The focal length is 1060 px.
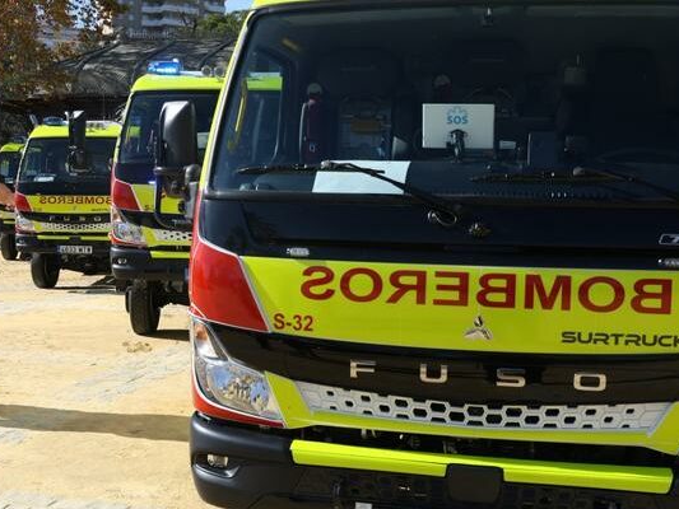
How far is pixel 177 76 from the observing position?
391 inches

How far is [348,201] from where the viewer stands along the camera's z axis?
343cm

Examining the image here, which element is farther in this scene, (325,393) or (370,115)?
(370,115)

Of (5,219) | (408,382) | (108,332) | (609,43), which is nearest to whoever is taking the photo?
(408,382)

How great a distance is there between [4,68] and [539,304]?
27.2 metres

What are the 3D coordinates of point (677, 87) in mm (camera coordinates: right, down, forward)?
(1249, -620, 3950)

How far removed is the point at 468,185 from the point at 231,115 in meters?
0.99

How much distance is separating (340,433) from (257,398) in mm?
292

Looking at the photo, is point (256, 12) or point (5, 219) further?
point (5, 219)

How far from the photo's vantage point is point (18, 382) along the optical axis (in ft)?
23.8

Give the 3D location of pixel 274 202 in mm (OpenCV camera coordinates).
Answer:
(-215, -171, 3512)

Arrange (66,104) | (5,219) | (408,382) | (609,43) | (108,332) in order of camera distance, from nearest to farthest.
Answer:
(408,382), (609,43), (108,332), (5,219), (66,104)

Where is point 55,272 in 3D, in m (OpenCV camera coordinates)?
(-3.66, 0.24, 13.61)

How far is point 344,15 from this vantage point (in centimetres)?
398

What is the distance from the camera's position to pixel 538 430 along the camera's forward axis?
3.27 meters

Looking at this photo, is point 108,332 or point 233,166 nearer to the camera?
point 233,166

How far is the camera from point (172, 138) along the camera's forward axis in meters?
4.27

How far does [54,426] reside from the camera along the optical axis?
5.99 m

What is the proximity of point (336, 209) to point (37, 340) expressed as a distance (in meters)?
6.25

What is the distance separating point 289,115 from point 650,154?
4.44 ft

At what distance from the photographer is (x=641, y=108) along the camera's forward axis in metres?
3.87

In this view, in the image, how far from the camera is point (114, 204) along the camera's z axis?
914 cm

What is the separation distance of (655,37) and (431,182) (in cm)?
107
